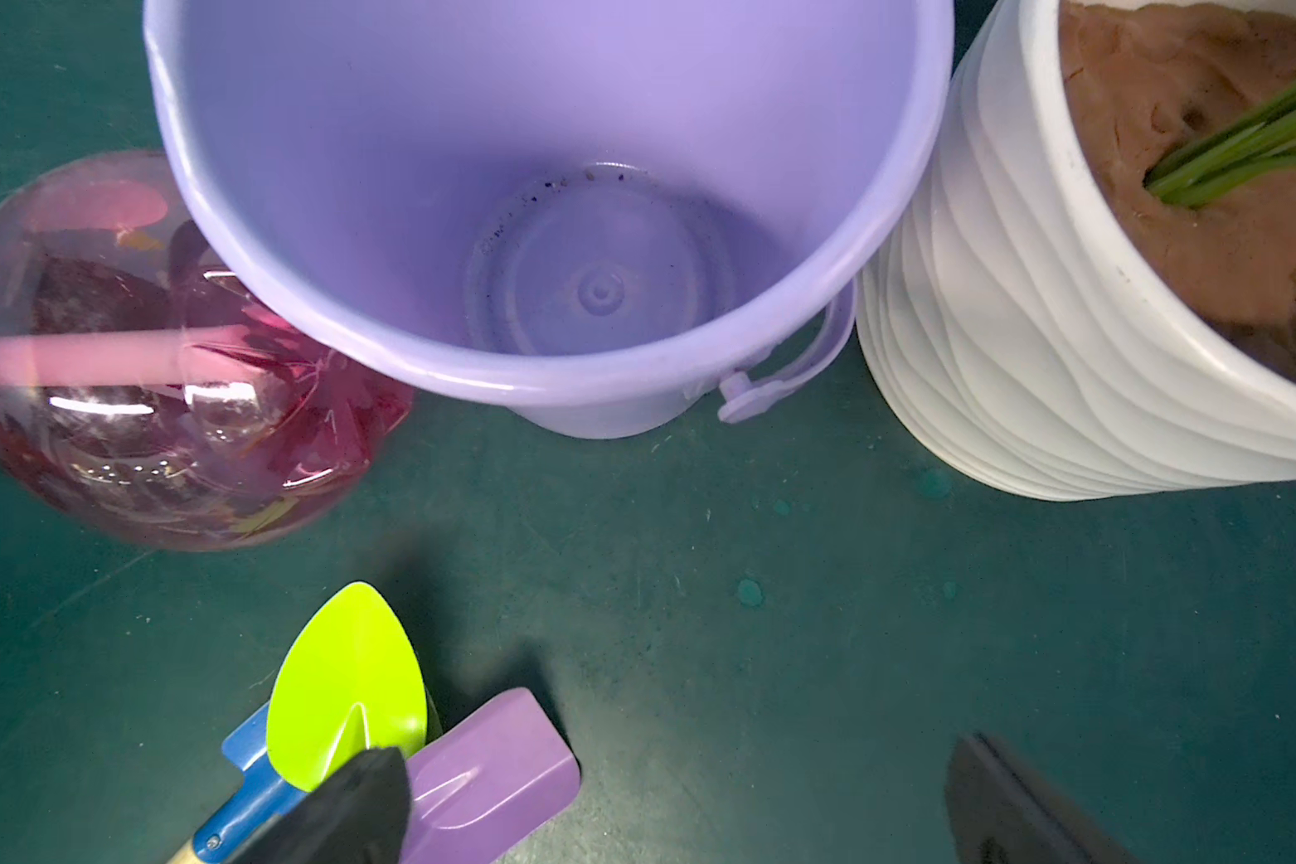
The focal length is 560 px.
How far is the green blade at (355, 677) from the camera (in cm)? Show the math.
True size: about 6.9 cm
Edges: (269, 709), (415, 656)
Size in pixels = sqrt((415 - 269)^2 + (709 - 656)^2) = 155 px
Depth = focal length * true size / size in pixels = 560 * 6.9 / 155 = 24.9 cm
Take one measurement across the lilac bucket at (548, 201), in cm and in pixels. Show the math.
True size: about 16.8 cm
Edges: (196, 218), (895, 218)
Size in pixels = 895 - 196 = 699 px
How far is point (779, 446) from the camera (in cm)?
31.3
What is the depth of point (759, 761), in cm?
28.6
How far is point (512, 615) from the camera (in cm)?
29.3
